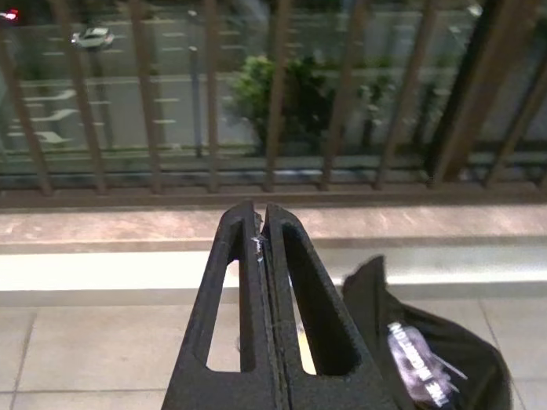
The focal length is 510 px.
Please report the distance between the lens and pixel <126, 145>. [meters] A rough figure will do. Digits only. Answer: 1.09
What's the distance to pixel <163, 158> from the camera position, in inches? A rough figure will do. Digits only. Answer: 44
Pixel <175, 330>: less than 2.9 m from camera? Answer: Yep.
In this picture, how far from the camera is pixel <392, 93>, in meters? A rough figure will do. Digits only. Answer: 1.07
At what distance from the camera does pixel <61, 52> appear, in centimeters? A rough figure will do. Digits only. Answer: 92
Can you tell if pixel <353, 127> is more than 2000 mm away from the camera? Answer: Nope.
